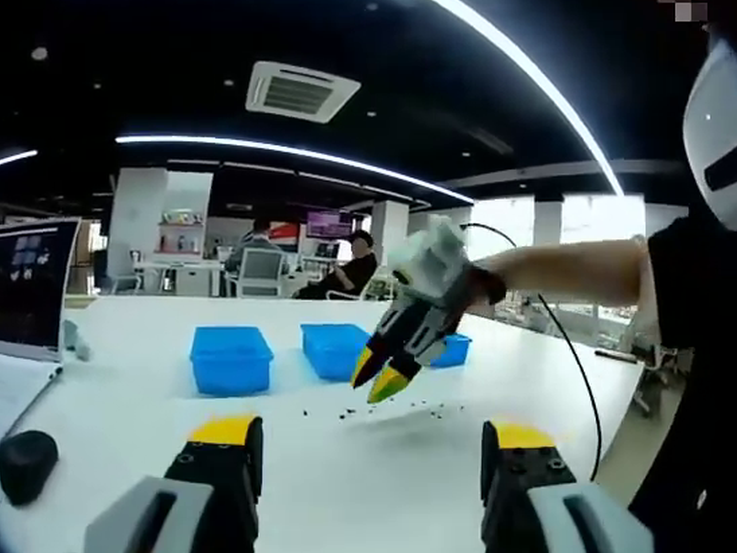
### Looking at this photo, what's the depth of the spot at 471,295 (centimeters)? A rough figure will do. Spell it out.
Twenty-nine centimetres

### How far away from the viewer does the spot at 404,370 sit (centimeters)? A rough figure will do. Spell it out.
Twenty-seven centimetres

### Need the farther of the spot at 492,269 and the spot at 225,136 from the camera.
The spot at 225,136

### Kindly provide the distance between the spot at 225,136 and the spot at 502,289. Use centimeters. A rough figure will do. Spell it out.
Four hundred one centimetres

